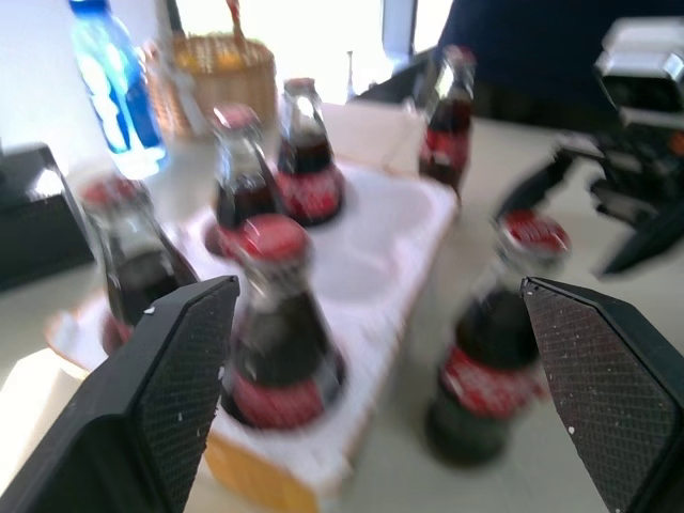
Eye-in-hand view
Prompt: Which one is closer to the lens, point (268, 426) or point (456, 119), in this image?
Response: point (268, 426)

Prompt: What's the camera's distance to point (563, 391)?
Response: ~8.5 cm

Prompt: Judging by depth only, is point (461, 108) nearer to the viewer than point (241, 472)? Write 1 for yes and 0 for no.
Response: 0

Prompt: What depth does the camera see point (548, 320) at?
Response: ~9.1 cm

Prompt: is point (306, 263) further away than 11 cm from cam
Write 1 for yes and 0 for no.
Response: 1

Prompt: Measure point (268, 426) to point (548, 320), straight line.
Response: ~14.5 cm

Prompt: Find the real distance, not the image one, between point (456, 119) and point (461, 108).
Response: ~1.0 cm

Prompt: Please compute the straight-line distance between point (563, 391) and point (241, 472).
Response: ~17.9 cm

